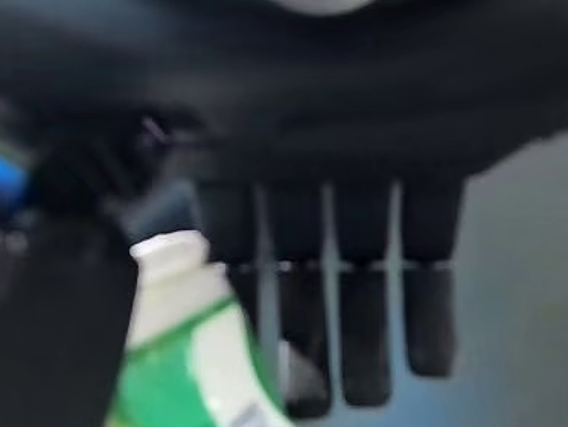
1. Report the depth value at pixel [413, 133].
about 63 millimetres
2. Pixel [23, 278]: less than 88 millimetres from camera? (yes/no)
yes
3. Pixel [284, 136] is how far from the camera?
about 66 millimetres
4. pixel [279, 51] or pixel [255, 163] nearer to camera
pixel [279, 51]
5. Estimate the distance between the camera and pixel [127, 174].
about 69 millimetres
6. From this vantage point, how far off is pixel [46, 46]?
about 56 millimetres
7. How much is the distance from pixel [284, 136] to pixel [46, 46]?
about 28 millimetres
